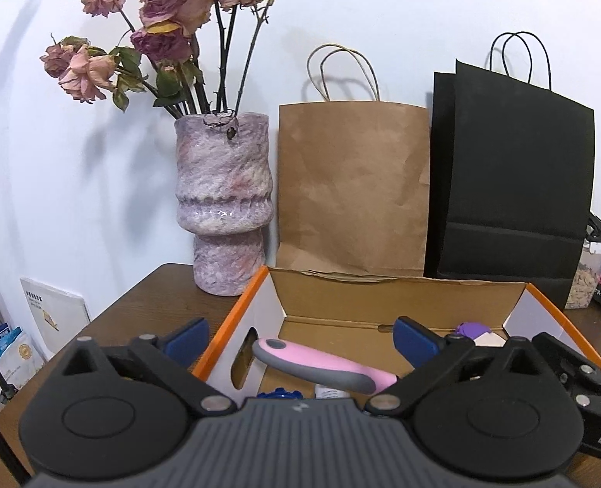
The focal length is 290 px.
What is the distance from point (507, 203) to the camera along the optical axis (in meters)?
0.285

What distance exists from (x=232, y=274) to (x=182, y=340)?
26.9cm

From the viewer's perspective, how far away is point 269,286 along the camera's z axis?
0.302 meters

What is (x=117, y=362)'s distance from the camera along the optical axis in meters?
0.078

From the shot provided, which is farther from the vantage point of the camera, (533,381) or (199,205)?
(199,205)

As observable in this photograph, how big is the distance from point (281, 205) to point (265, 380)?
0.240m

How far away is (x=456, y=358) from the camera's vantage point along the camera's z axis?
0.076 metres

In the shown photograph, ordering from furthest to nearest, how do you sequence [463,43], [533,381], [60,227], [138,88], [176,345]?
[60,227] → [463,43] → [138,88] → [176,345] → [533,381]

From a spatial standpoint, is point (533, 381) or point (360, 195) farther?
point (360, 195)

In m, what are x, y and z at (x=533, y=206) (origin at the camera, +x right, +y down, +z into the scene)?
(0.297, -0.049, 0.277)

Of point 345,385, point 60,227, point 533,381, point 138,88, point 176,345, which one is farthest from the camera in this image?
point 60,227

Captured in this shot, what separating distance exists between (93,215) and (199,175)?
0.391 meters

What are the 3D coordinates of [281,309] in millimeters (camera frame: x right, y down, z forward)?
(-22, 74, 323)

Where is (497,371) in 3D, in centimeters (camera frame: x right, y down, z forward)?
(5.7, 3.7, 6.4)

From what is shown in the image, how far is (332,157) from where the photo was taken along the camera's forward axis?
0.357m

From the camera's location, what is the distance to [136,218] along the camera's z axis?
496 mm

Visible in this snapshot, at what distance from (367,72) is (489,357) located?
0.403 m

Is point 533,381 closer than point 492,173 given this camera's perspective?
Yes

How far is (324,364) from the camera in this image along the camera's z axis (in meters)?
0.193

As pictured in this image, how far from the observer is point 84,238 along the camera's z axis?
0.538m

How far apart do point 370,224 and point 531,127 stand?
10.04 inches

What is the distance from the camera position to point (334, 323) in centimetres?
32.3

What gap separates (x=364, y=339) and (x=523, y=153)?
0.977 ft
